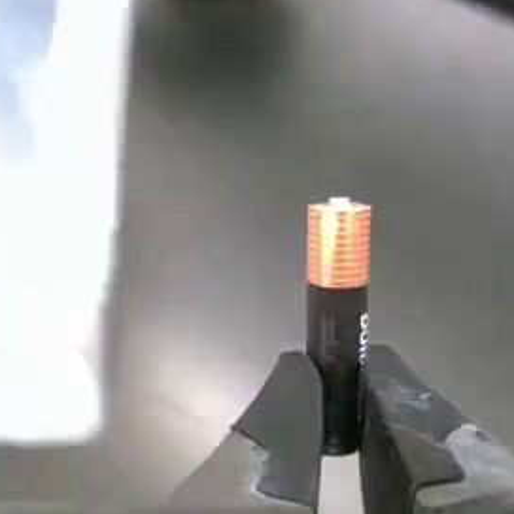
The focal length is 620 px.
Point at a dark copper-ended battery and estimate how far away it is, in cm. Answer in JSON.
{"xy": [339, 218], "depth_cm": 9.5}
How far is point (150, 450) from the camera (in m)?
0.260
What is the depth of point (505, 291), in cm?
30.4
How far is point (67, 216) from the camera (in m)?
0.306
